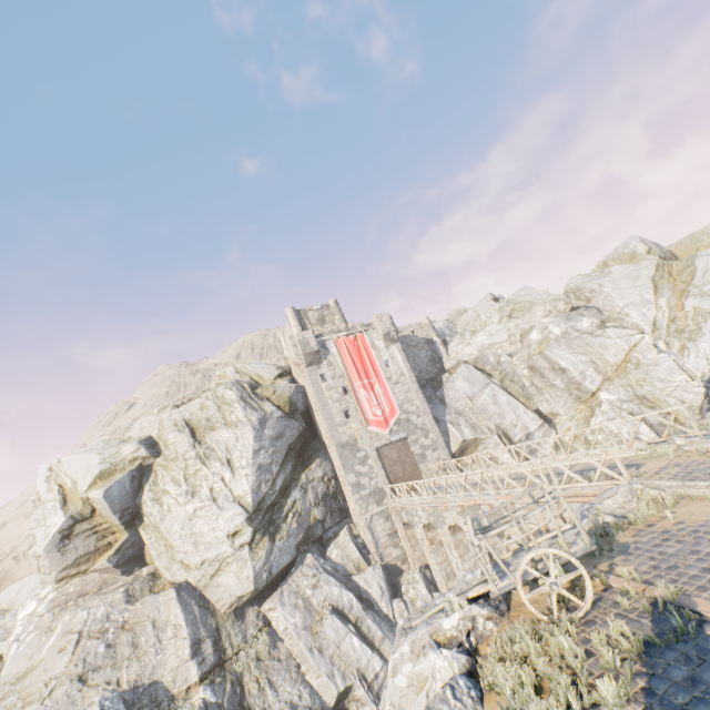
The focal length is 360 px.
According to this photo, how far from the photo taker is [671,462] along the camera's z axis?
1148 centimetres

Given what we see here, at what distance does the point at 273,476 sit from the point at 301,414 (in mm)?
5571

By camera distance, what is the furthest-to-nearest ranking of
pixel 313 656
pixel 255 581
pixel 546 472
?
pixel 255 581 → pixel 313 656 → pixel 546 472

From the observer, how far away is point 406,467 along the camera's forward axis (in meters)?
28.0

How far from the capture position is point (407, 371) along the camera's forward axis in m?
31.2

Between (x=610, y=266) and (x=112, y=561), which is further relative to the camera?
(x=610, y=266)

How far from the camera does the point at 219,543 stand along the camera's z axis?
71.8ft

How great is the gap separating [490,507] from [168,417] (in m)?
23.7

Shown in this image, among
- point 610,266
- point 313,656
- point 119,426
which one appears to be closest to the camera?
point 313,656

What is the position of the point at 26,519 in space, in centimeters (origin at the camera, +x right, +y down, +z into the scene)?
(-4682, 2345, 5053)

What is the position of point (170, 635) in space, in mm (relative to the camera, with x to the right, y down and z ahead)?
(-9992, 15152, 19203)

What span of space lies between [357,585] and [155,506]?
14244 mm

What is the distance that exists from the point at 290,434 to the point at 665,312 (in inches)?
1159

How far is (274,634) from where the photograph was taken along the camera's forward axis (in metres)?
20.5

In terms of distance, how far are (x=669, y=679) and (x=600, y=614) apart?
1668 mm

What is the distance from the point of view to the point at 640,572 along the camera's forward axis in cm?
662

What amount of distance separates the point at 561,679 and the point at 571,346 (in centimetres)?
2971

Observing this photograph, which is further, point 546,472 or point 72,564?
point 72,564

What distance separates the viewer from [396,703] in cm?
569

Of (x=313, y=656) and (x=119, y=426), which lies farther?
(x=119, y=426)

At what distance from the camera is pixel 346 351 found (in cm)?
2980

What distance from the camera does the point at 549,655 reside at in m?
5.54

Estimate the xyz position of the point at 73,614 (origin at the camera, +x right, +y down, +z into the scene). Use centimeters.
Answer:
(-1622, 1494, 2047)
